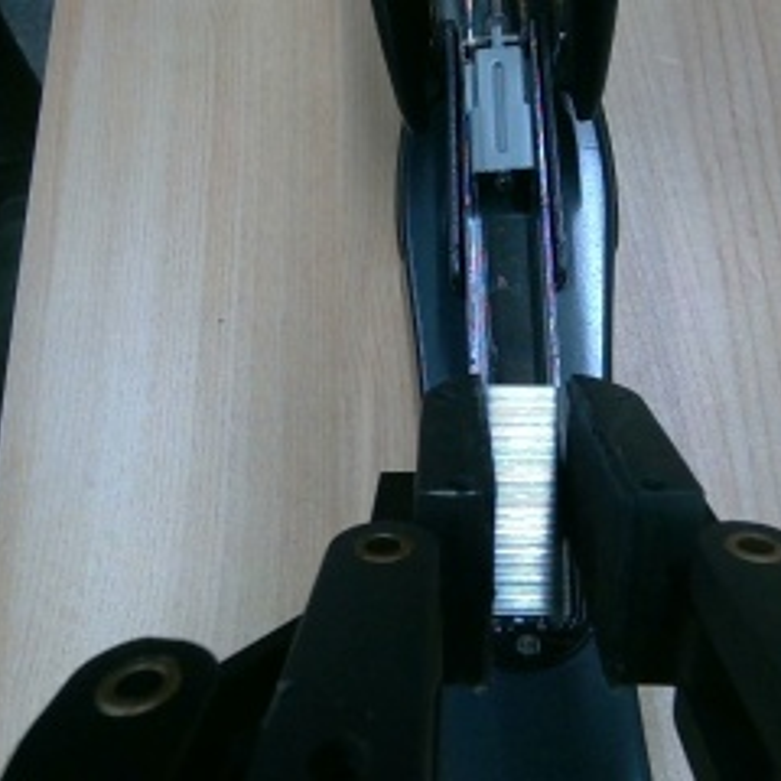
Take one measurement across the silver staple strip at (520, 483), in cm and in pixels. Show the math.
Physical size ~ 3.3 cm
Opposite edges: (520, 385), (520, 616)
Apparent size = 616 - 385 = 231 px
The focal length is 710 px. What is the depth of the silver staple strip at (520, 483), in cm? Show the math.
Distance = focal length * physical size / apparent size = 710 * 3.3 / 231 = 10.1 cm
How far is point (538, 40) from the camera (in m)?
0.146
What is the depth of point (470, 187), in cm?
13.9
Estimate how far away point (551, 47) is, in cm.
14.6
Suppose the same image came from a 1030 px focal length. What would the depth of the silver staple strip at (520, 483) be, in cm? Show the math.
Distance = focal length * physical size / apparent size = 1030 * 3.3 / 231 = 14.7 cm
